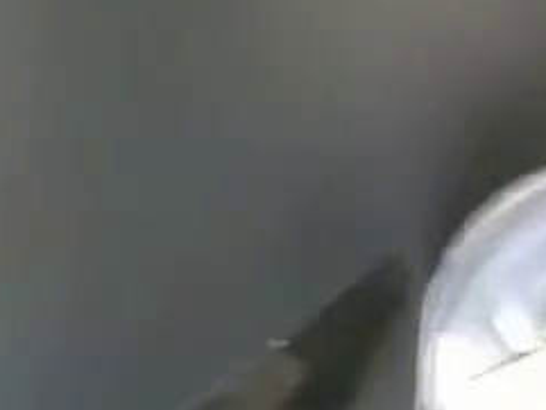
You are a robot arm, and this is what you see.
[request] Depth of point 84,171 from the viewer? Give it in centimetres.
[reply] Close to 19.1 cm.
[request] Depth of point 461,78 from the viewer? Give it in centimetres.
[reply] Close to 16.3 cm.
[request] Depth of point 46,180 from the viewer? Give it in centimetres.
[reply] Close to 19.4 cm.
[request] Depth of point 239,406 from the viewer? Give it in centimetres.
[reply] Close to 6.6 cm.
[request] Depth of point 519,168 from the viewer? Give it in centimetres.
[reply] Close to 16.2 cm.
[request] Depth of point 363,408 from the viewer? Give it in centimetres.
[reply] Close to 6.7 cm.
